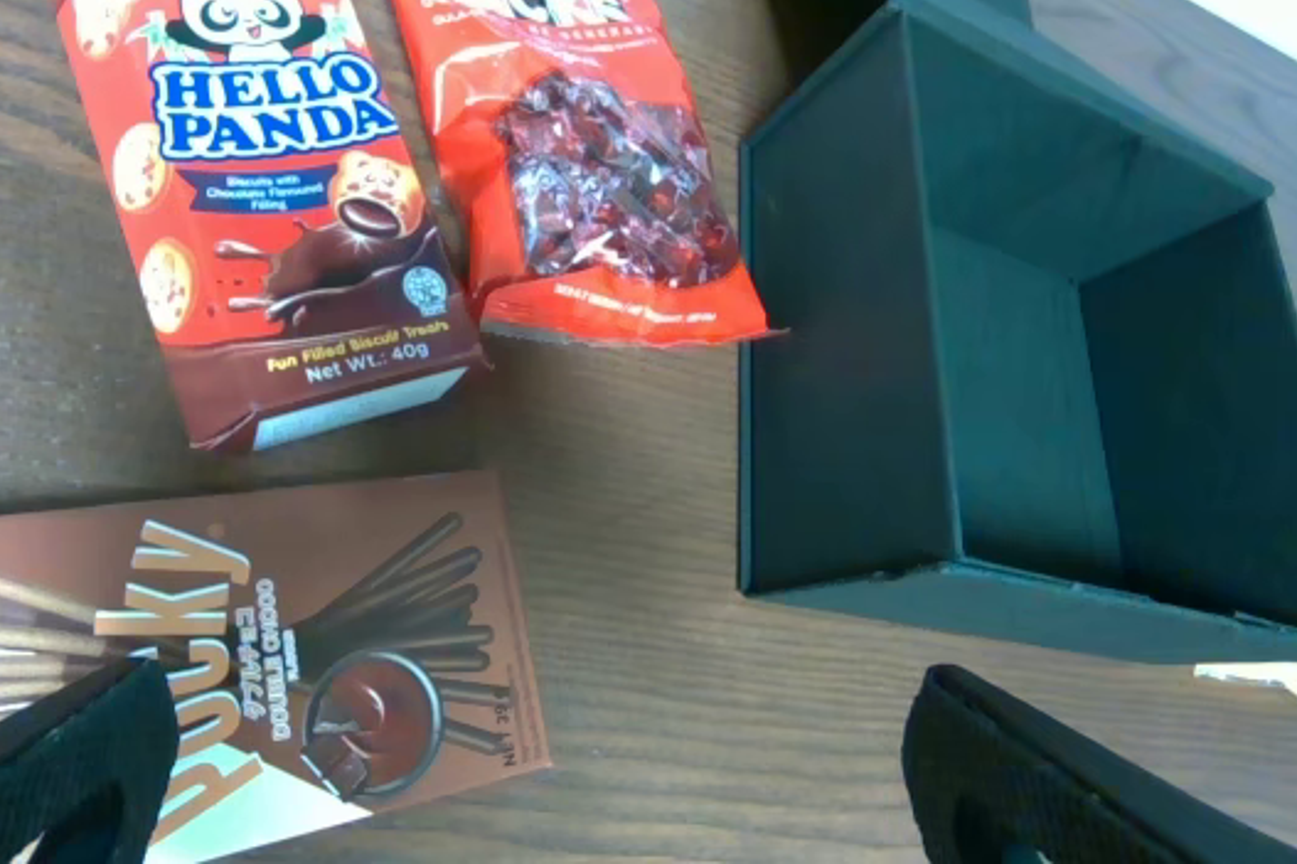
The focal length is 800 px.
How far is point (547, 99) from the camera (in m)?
0.243
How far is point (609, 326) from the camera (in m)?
0.236
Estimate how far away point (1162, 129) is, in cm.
29.7
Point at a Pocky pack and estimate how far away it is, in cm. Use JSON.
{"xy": [318, 601], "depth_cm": 18.5}
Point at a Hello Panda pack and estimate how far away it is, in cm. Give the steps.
Position in the image: (301, 294)
Edge pixels: (124, 228), (400, 136)
Span in the image = sqrt((400 - 124)^2 + (228 - 136)^2) = 291 px
Actual span ≈ 7.2 cm
Distance = focal length * actual span / span in the image = 800 * 7.2 / 291 = 19.8 cm
